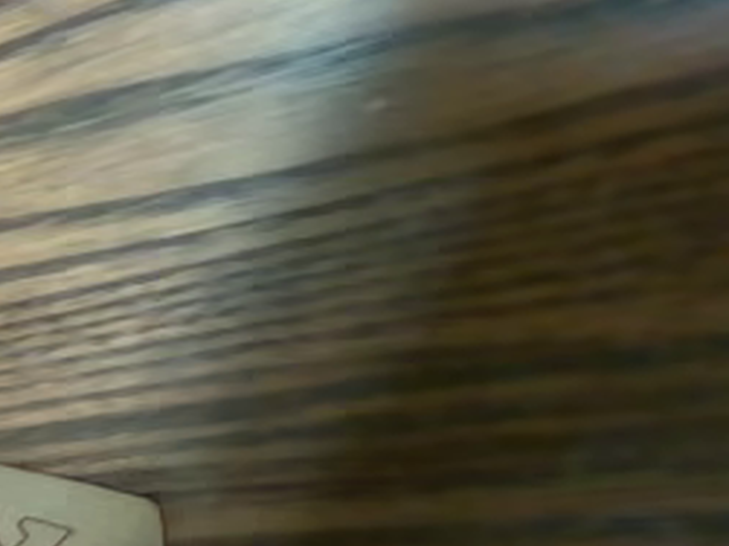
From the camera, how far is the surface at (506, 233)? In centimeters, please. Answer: 9.0 cm
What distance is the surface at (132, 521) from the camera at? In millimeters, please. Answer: 99 mm
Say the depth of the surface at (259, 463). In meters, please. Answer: 0.100 m
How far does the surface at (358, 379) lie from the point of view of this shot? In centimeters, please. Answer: 9.6 cm
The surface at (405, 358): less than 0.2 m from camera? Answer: yes
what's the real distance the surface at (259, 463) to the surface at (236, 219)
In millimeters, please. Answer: 26 mm
